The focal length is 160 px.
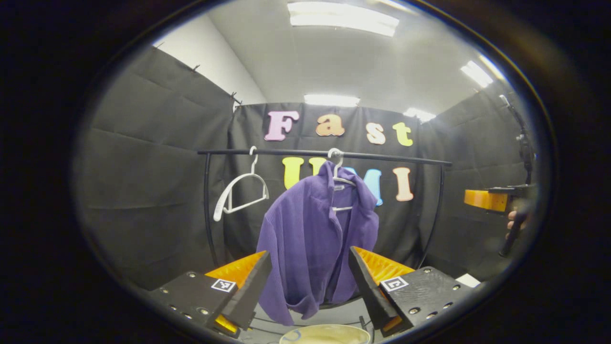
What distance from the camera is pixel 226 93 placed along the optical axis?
1.263m

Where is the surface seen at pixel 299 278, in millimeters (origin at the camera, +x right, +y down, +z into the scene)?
(-13, 316, 316)

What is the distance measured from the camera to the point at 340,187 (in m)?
0.466

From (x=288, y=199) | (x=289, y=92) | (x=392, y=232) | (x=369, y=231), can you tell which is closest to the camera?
(x=288, y=199)

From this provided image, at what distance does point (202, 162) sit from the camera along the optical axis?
1.011m

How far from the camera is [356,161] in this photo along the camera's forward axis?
3.833 feet

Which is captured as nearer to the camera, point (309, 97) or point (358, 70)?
point (358, 70)

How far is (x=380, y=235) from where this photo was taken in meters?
1.087

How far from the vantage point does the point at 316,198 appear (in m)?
0.347

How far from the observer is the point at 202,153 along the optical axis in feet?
1.651

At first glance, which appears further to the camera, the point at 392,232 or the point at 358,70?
the point at 358,70

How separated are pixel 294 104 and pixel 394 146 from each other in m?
1.106

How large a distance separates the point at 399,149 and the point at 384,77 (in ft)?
6.842

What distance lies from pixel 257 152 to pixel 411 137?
166.5cm

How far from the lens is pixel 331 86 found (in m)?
2.842

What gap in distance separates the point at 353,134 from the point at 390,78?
2242 mm

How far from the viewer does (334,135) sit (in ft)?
4.360

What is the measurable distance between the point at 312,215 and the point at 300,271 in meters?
0.176

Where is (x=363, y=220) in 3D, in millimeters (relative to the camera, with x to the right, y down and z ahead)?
(195, 171, 453)

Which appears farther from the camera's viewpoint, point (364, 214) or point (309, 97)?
point (309, 97)

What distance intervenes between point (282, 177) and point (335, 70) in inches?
101.91

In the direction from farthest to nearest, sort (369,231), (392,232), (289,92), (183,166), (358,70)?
(289,92), (358,70), (392,232), (183,166), (369,231)

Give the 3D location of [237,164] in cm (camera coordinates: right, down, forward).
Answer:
(-58.5, -10.0, 124.7)
